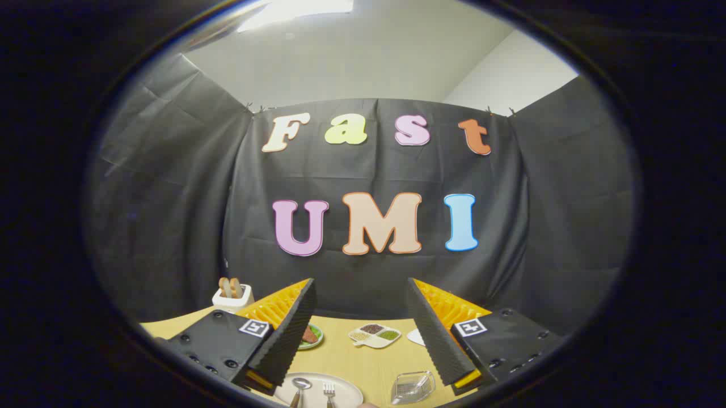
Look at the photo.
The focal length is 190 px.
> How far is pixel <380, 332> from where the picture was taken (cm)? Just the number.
55.1
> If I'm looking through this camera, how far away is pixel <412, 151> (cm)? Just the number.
86.9
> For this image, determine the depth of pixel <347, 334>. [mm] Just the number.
551
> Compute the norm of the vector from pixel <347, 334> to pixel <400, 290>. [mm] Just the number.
332
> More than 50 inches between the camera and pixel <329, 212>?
nope
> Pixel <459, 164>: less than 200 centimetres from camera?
yep
